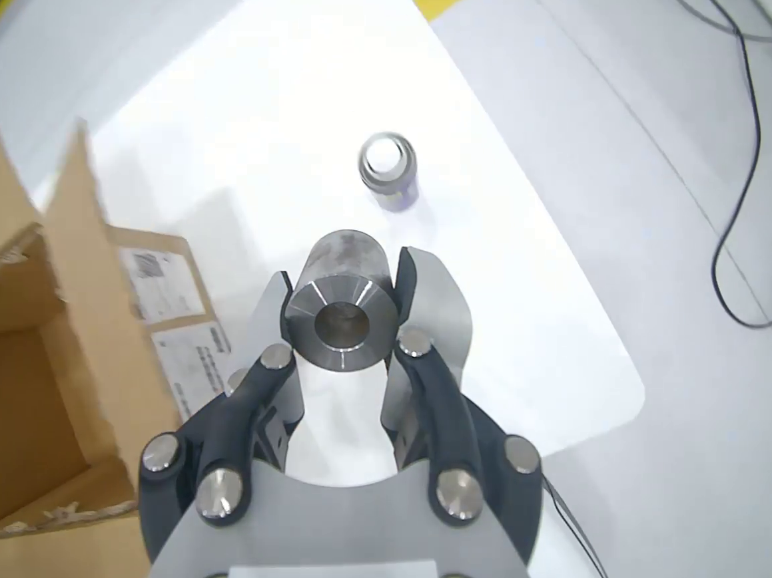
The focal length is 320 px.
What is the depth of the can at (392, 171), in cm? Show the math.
Actual span ≈ 4.3 cm
Edge pixels: (360, 173), (416, 170)
Span in pixels = √((416 − 360)² + (173 − 170)²) = 56 px
Distance from the camera = focal length × actual span / span in pixels = 320 × 4.3 / 56 = 24.6 cm
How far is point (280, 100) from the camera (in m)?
0.369
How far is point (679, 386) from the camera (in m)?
0.742
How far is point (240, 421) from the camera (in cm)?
7.2
